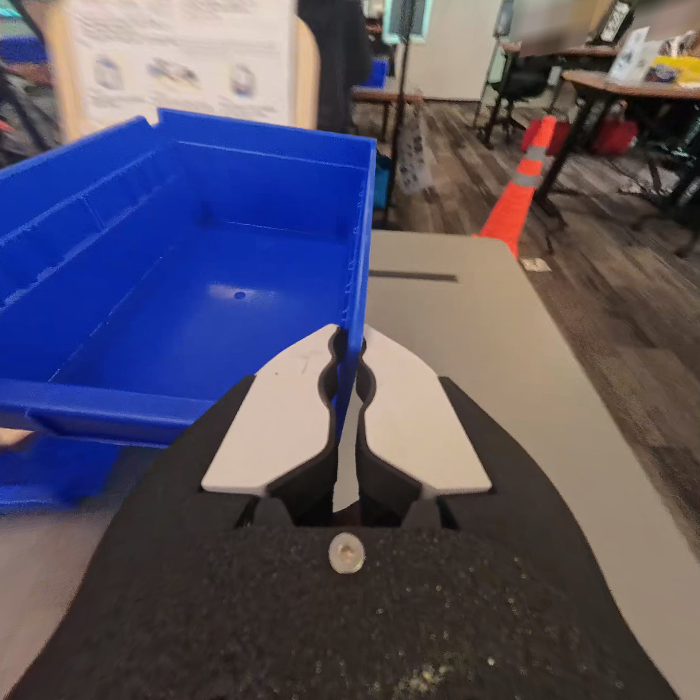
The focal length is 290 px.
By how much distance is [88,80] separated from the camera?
386mm

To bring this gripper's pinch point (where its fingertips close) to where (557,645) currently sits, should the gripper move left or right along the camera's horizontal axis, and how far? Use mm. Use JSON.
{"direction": "right", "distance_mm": 29}

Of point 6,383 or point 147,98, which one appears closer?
point 6,383

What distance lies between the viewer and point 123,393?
0.131 metres

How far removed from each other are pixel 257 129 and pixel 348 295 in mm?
226

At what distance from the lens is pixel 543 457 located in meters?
0.317

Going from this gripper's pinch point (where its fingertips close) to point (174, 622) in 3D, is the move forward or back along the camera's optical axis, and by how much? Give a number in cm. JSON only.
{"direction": "back", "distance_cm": 10.2}

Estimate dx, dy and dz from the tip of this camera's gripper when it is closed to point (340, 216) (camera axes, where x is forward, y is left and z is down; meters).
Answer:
(0.194, 0.010, -0.143)

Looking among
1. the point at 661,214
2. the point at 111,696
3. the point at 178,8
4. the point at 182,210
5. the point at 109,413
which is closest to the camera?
the point at 111,696

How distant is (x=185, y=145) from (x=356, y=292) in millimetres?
290

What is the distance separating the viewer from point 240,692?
3.6 cm

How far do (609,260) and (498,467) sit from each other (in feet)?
8.270

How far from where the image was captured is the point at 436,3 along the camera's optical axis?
4.035 metres

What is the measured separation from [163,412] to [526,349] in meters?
0.448

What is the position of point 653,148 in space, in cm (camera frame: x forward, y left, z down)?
(354.0, -365.8, -242.8)

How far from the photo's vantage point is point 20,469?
0.838ft

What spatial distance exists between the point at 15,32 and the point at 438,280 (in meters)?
3.982

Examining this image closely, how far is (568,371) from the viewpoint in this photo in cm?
39.8

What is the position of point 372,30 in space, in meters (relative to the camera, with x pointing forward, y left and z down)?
(2.578, -0.194, -2.802)

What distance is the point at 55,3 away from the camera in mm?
366

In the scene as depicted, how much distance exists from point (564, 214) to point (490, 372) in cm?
270.0

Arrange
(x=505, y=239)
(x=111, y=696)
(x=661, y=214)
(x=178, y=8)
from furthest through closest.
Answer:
(x=661, y=214)
(x=505, y=239)
(x=178, y=8)
(x=111, y=696)

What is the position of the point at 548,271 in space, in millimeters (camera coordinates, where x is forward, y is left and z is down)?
(1778, -1204, -476)

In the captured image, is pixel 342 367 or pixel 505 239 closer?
pixel 342 367

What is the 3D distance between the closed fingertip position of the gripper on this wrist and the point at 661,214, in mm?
3331

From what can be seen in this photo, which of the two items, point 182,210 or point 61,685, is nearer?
point 61,685

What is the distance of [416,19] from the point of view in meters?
1.342
